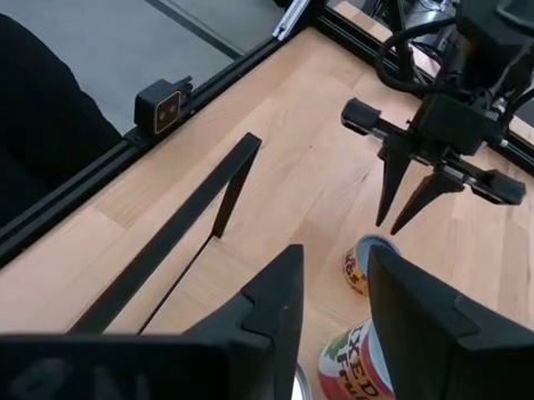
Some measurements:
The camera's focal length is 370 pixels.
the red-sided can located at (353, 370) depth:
0.26 meters
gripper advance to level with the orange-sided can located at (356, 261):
0.26 meters
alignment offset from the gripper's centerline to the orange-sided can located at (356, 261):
right 0.05 meters and down 0.15 meters
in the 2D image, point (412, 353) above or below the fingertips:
below
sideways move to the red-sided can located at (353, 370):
right 0.03 meters
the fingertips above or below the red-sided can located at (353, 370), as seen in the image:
above
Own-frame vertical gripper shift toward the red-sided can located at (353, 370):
down
